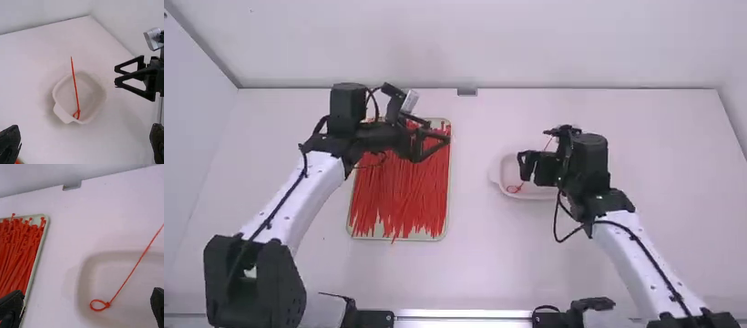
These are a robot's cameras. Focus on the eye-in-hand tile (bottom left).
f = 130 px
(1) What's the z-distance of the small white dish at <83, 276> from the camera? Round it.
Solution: 10 inches
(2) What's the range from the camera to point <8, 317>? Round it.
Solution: 3 inches
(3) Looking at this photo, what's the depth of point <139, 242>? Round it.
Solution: 11 inches
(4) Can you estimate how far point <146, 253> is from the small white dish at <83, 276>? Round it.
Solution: 5 inches
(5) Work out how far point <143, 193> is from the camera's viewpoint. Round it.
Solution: 13 inches
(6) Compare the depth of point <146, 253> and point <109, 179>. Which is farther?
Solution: Point <109, 179>
